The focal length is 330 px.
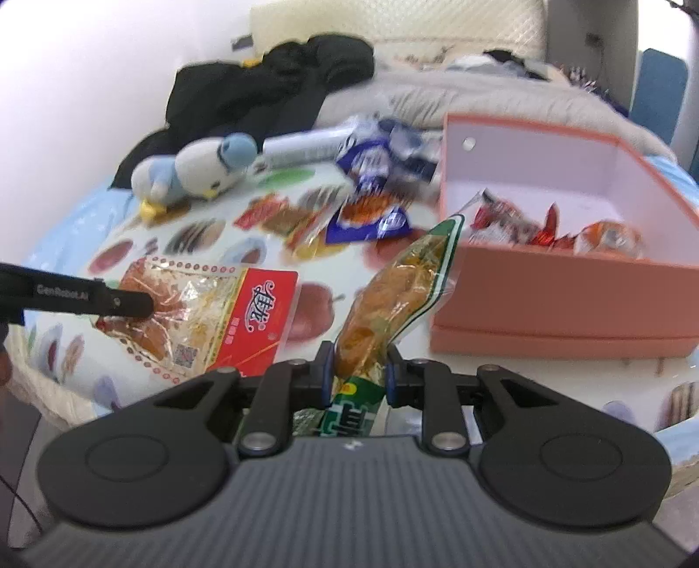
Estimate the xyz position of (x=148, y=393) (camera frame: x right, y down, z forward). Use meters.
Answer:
(-0.201, 0.120, 0.252)

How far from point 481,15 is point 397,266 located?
2014 mm

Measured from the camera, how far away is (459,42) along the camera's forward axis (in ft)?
4.791

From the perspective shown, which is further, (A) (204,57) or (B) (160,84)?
(A) (204,57)

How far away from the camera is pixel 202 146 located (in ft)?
1.621

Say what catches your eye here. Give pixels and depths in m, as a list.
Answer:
- green-edged packet [388,297]: 0.129 m

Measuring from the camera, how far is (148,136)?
762 mm

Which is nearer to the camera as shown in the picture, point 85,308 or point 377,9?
point 85,308

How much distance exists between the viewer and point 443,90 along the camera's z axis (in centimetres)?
69.9

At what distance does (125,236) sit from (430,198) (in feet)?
1.828

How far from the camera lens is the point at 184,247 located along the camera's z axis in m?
0.449

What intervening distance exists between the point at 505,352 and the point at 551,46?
208.4 cm

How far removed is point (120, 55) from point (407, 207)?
1.733 m

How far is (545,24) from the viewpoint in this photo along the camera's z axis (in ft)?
4.102

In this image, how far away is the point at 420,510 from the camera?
39mm

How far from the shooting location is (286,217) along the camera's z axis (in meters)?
0.469

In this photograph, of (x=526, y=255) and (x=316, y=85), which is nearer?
(x=526, y=255)

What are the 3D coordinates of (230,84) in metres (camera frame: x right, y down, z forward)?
(-0.302, -0.454, 0.652)
